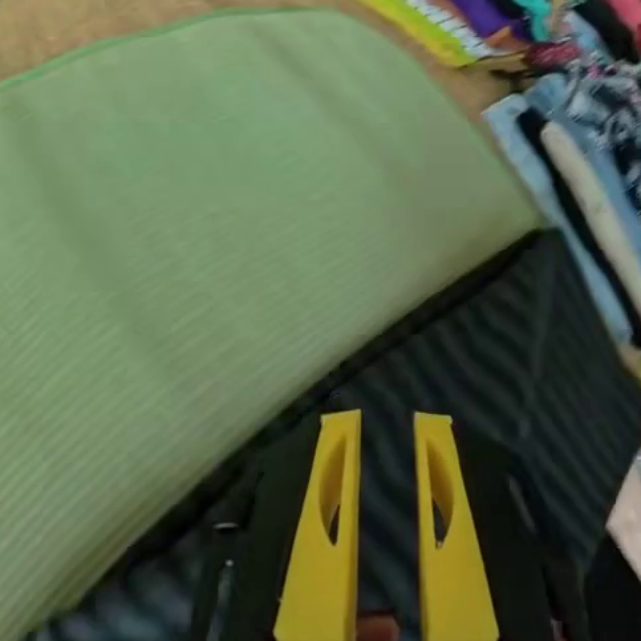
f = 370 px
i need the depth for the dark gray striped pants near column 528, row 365 28.7 cm.
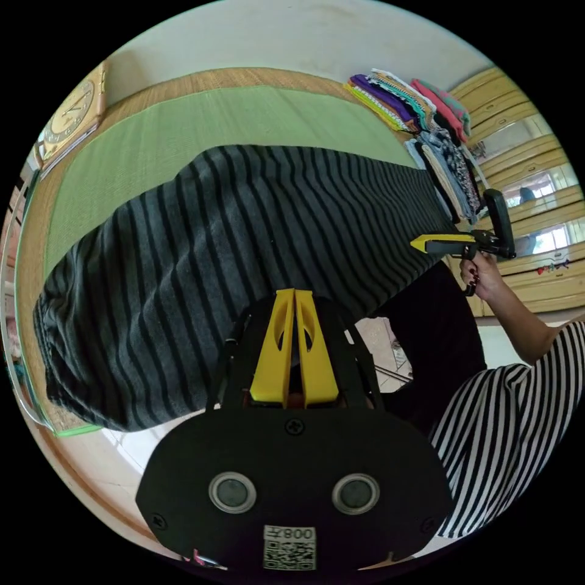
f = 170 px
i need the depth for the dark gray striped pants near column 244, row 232 18.7 cm.
